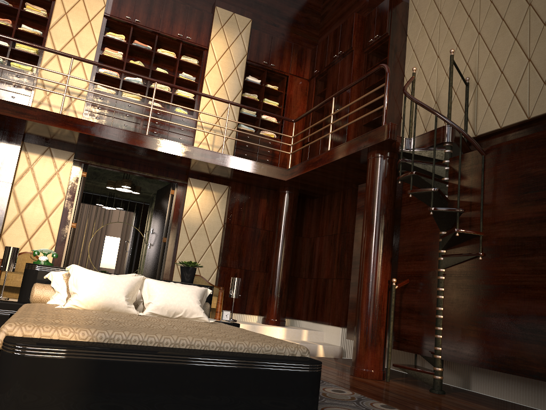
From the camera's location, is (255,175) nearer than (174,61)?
Yes

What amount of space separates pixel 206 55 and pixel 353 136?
8.36 ft

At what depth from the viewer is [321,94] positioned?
7519 mm

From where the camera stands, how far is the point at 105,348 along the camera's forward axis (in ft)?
6.14

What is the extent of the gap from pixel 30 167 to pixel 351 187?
4.06 metres

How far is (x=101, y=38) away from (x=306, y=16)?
359cm

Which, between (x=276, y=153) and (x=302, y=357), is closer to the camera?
(x=302, y=357)

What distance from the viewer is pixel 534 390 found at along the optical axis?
3820 millimetres

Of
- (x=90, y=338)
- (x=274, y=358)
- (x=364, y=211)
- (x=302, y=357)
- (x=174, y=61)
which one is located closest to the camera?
(x=90, y=338)

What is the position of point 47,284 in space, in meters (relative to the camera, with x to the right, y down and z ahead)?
(-1.71, 0.60, 3.59)

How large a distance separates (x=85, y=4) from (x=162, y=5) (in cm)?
107

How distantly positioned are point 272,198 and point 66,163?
2.83 meters

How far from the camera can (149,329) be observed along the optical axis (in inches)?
93.0

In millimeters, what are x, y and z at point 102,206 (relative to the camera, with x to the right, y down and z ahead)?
(-2857, 22, 7906)

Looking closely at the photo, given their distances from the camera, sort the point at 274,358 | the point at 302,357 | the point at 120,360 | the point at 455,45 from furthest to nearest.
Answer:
1. the point at 455,45
2. the point at 302,357
3. the point at 274,358
4. the point at 120,360

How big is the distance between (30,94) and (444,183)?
505cm

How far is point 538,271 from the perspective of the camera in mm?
3346

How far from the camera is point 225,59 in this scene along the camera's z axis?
710cm

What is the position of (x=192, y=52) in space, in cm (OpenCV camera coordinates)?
(-123, -232, 721)

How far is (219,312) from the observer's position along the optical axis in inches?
237

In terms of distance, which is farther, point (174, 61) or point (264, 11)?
point (264, 11)

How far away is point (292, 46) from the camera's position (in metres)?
7.70

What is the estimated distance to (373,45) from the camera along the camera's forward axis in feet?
21.3
